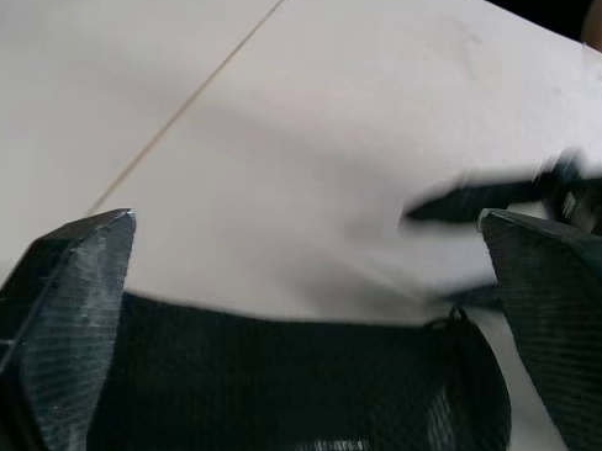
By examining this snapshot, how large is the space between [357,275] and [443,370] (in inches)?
2.51

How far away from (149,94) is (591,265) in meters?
0.284

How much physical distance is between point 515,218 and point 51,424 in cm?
8.6

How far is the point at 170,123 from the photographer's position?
0.293 m

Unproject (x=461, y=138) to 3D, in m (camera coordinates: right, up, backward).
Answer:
(0.124, 0.068, -0.381)

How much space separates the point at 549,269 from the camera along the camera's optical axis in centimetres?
8.2

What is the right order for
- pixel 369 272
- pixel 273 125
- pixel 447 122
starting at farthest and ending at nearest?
pixel 447 122
pixel 273 125
pixel 369 272

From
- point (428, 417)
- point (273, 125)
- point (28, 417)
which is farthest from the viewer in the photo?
point (273, 125)

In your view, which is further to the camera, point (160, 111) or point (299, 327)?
point (160, 111)

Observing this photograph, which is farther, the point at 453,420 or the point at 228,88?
the point at 228,88

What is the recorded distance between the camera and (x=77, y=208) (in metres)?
0.237

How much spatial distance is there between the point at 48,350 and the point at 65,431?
0.013 m

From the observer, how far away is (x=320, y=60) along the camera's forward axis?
0.390 meters

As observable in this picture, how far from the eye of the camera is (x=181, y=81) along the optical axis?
1.052 ft

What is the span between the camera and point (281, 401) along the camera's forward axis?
0.190 m

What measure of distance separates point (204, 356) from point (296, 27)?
1.021 ft

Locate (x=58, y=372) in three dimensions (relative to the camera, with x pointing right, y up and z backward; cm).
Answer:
(-3.3, -2.0, -6.5)

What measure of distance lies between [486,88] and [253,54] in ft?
0.724

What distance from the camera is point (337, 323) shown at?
234 millimetres

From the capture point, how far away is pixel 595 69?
0.572 meters

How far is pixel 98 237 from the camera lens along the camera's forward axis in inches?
3.13

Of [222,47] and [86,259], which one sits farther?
[222,47]

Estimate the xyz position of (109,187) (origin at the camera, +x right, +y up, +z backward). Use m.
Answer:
(-0.102, 0.020, -0.250)
